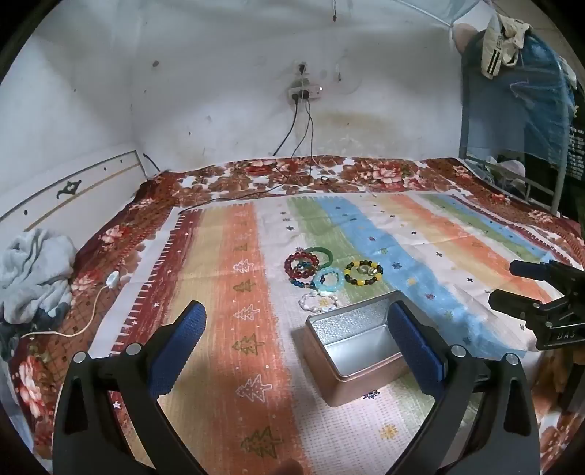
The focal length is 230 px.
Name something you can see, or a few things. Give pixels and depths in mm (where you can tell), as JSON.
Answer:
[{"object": "wall power strip", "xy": [304, 93], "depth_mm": 956}, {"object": "grey garment", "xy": [33, 267]}, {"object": "green bangle", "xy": [322, 253]}, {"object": "white corded switch", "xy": [112, 278], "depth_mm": 371}, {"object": "floral bedspread", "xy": [329, 172], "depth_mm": 1092}]

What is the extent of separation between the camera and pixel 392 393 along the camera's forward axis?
0.687ft

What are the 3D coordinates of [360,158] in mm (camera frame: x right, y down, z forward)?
(370, -479, 1191)

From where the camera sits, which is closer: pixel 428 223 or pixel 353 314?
pixel 353 314

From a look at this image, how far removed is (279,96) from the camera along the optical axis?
1.01 metres

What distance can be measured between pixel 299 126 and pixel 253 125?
0.25 m

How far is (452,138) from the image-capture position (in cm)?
121.2

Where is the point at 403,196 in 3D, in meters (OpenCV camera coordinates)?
(0.473, -0.201, 0.898)

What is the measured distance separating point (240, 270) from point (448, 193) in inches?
44.14

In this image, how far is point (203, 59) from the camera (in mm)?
835

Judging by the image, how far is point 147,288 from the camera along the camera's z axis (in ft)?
1.24

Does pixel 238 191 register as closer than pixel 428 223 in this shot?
No

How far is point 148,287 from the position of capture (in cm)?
37.9

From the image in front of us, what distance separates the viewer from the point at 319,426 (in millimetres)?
180

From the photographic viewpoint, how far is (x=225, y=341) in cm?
28.2

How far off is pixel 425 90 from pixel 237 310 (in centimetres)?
160.4

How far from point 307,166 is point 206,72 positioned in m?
0.79

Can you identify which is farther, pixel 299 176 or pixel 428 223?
pixel 299 176
